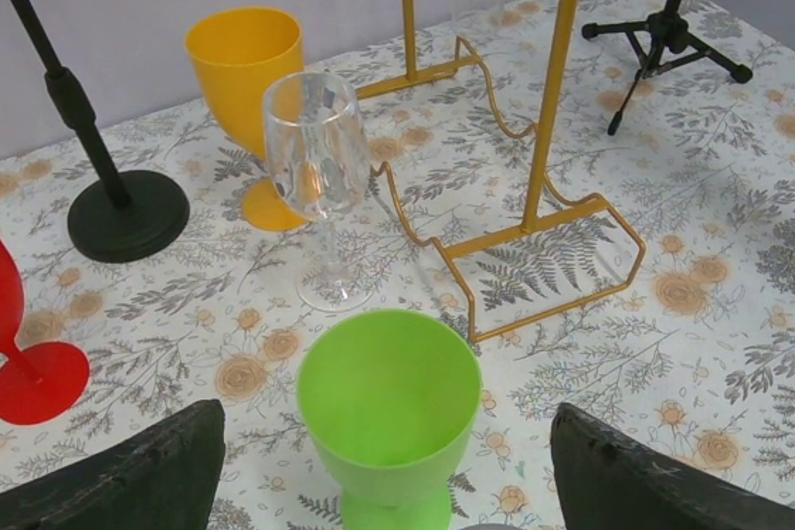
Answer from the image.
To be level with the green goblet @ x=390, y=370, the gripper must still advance 12 cm.
